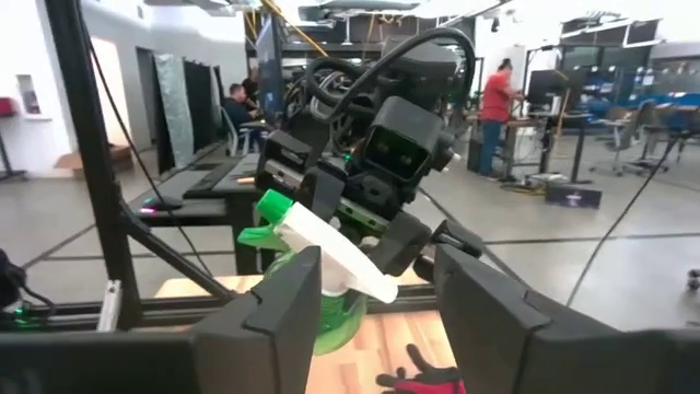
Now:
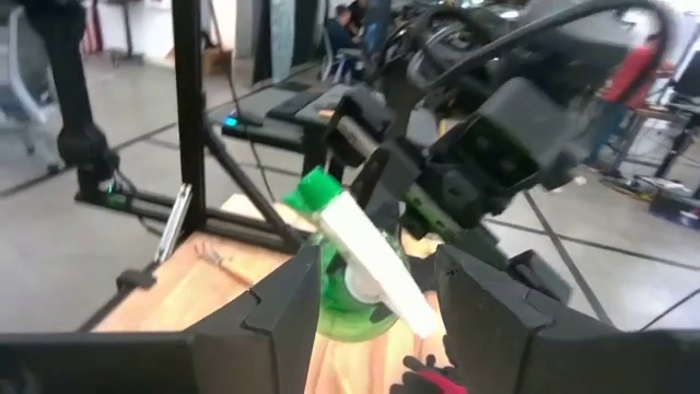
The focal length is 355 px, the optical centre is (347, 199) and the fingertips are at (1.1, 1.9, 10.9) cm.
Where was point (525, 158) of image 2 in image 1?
[415, 149]
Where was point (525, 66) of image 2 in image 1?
[393, 87]
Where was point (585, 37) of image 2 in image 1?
[422, 61]
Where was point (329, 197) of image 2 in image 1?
[286, 206]
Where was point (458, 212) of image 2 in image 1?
[382, 208]
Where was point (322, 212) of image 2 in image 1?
[283, 222]
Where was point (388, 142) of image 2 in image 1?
[311, 168]
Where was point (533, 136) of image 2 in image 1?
[416, 131]
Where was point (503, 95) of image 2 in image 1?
[386, 109]
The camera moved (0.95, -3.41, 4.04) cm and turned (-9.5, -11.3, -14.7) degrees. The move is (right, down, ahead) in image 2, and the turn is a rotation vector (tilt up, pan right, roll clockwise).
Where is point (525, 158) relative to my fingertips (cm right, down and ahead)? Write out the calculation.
Same point in image 1: (415, 149)
Lens distortion: small
With the camera's turn undone = (415, 149) rotated by (9.5, 11.3, 14.7) degrees = (515, 113)
Shift in y = 113 − 158 = -45 px
Pixels from centre = 113 − 199 = -86 px
Depth = (focal length × move down − pixels from centre × move ahead) / shift = (355 × (-3.41) − (-86) × 4.04) / (-45) = (-1210.55 − (-347.44)) / (-45) = -863.11 / (-45) = 19.2 cm
Right of the camera = (x − centre x) × depth / focal length = (525 − 347) × 19.2 / 355 = 9.6 cm
Down from the camera = (y − centre y) × depth / focal length = (158 − 199) × 19.2 / 355 = -2.2 cm
From the fingertips = (right, down, depth) − fingertips = (9.6, -2.2, 19.2) − (1.1, 1.9, 10.9) = (8.5, -4.1, 8.3) cm
Between the fingers? no
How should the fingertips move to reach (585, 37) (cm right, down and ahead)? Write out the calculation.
Same point in image 1: (422, 61)
Lens distortion: small, but the parallax is too slight for a reliable depth
Depth by eye ≈ 19.9 cm
Right of the camera ≈ 13.6 cm
Down from the camera ≈ -9.2 cm
From the fingertips = (right, down, depth) − fingertips = (13.6, -9.2, 19.9) − (1.1, 1.9, 10.9) = (12.5, -11.1, 9.0) cm
Between the fingers? no
